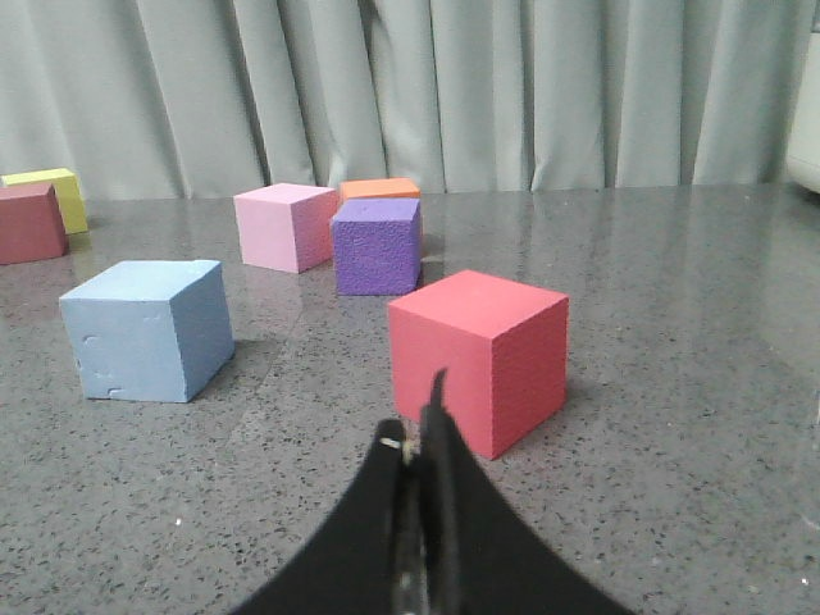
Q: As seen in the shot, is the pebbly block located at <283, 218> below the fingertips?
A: No.
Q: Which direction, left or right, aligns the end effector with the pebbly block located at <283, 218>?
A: In the photo, the pebbly block located at <283, 218> is found to the left of the gripper.
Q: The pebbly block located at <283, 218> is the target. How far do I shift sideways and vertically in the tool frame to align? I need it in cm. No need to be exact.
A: Aligning the claw with the pebbly block located at <283, 218> in the end effector's frame takes 10 centimeters to the left and 5 centimeters down.
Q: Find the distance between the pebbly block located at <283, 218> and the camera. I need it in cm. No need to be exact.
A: The pebbly block located at <283, 218> has a depth from the camera of 50 centimeters.
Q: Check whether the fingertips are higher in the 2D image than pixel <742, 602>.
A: Yes.
